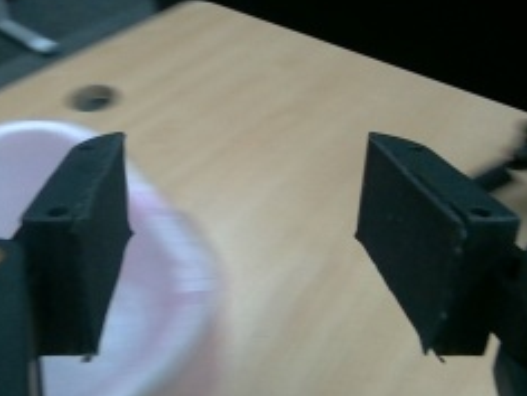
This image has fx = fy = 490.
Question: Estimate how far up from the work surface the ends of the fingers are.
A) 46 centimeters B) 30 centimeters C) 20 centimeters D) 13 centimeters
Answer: C) 20 centimeters

